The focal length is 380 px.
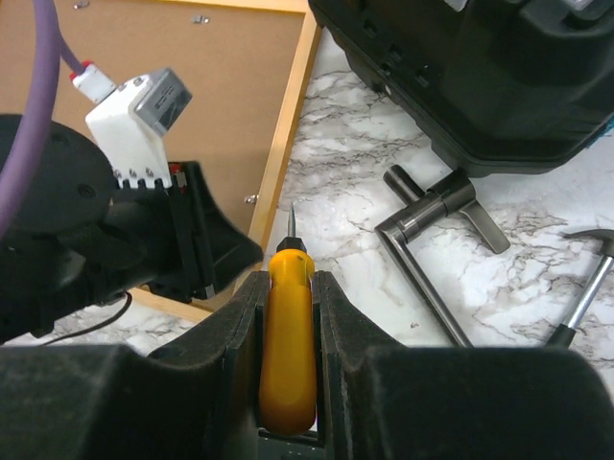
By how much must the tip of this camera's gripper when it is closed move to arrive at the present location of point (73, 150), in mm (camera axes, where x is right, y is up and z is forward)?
(-93, 54, 8)

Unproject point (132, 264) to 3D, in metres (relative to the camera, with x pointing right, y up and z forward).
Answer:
(-0.107, -0.020, 0.226)

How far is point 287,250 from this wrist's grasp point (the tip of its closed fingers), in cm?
1.3

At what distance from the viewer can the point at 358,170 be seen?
35.8cm

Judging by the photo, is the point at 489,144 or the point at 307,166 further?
the point at 307,166

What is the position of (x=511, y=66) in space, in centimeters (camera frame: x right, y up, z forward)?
(8.7, 7.1, 16.0)

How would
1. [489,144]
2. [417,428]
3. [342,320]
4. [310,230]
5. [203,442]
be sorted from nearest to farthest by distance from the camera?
[417,428]
[203,442]
[342,320]
[489,144]
[310,230]

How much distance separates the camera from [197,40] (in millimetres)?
403

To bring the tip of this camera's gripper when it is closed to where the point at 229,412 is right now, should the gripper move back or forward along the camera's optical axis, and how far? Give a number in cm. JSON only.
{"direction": "back", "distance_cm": 7.4}

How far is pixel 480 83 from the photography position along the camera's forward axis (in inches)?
7.29

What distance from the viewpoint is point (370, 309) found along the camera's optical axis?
13.54 inches

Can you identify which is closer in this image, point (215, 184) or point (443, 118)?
point (443, 118)

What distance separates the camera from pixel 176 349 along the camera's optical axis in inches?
2.95

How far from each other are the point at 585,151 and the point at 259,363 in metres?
0.34

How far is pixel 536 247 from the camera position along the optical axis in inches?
12.50

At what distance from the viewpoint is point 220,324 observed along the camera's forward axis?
0.301 feet

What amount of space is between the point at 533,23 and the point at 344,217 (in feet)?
0.76

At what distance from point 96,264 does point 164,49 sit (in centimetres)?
30.1

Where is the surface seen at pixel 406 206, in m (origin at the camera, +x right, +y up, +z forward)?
(0.082, 0.022, 0.321)

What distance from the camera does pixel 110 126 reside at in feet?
0.75

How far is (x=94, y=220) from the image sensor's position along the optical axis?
154mm

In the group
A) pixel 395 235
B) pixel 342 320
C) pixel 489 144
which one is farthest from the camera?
pixel 395 235

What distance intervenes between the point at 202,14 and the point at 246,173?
191 mm

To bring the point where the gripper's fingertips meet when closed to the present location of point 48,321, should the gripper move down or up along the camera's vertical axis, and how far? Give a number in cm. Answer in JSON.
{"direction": "down", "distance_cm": 2.8}

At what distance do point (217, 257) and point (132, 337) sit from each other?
17.7 centimetres

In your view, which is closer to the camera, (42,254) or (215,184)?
(42,254)

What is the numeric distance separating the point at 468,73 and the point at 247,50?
27.0 cm
